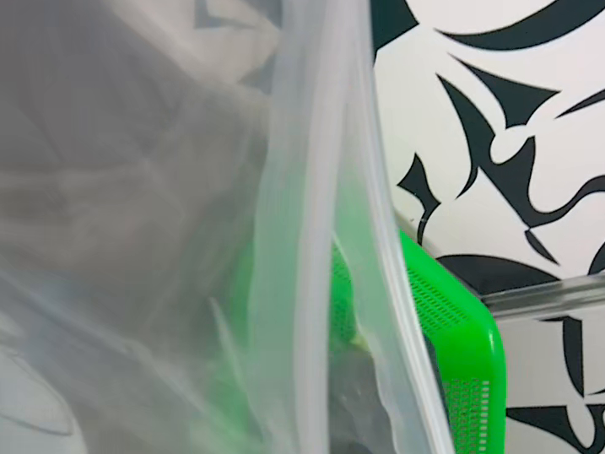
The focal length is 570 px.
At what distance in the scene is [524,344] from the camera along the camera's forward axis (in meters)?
0.82

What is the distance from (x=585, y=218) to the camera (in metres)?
0.68

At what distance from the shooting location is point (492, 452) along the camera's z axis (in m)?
0.58

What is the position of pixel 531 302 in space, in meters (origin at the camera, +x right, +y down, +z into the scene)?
(0.345, 0.109, 0.827)

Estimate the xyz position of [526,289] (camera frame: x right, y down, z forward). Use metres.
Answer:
(0.338, 0.090, 0.828)

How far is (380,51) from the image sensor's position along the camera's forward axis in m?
0.53

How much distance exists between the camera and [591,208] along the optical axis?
0.66 meters

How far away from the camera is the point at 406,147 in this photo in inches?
24.62

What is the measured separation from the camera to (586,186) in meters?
0.63

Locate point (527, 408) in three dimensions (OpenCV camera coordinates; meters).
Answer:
(0.326, 0.245, 0.776)

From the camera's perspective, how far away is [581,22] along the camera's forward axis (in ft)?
1.55

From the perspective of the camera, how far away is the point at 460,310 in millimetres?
607
